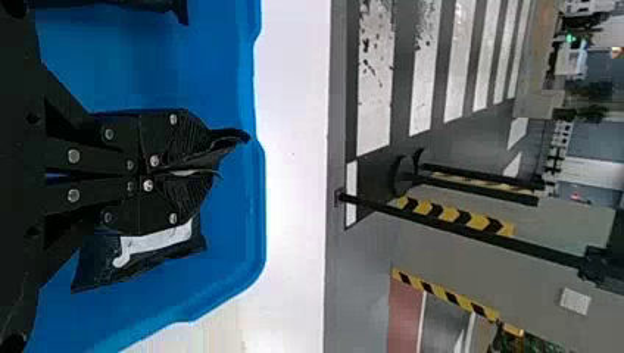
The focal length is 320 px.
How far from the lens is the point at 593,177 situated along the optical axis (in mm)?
10560

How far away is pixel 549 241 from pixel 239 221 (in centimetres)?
220.8

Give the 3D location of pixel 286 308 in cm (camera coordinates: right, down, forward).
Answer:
(-3.6, 18.5, 44.0)

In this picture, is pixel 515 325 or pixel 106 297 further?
pixel 515 325

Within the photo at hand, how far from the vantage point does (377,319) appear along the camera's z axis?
2.679m

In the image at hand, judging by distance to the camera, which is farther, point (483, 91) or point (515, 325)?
point (483, 91)

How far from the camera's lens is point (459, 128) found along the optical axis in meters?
3.393

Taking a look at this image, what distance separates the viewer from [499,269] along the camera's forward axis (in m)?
2.104

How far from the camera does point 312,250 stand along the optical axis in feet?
1.521

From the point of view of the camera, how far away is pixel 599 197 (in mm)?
10492

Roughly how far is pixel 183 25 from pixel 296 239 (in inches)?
11.15

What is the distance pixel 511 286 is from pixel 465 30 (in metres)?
2.278

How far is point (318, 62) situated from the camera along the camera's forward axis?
0.398 metres

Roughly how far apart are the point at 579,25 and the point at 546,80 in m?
1.604

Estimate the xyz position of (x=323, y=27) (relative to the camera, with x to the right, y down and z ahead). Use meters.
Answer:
(0.013, -0.184, 0.393)

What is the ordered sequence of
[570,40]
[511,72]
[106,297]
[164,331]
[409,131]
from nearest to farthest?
[106,297] < [164,331] < [409,131] < [511,72] < [570,40]

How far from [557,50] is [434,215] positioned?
727.0 cm

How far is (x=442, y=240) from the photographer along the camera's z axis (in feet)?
7.625

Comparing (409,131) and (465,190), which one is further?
(409,131)

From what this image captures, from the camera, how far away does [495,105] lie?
4.438 metres

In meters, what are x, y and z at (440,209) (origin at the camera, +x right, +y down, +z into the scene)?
(0.940, 0.252, 2.328)

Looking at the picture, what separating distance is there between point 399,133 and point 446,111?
97.4cm

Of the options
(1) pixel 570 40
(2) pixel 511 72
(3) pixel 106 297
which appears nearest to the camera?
(3) pixel 106 297
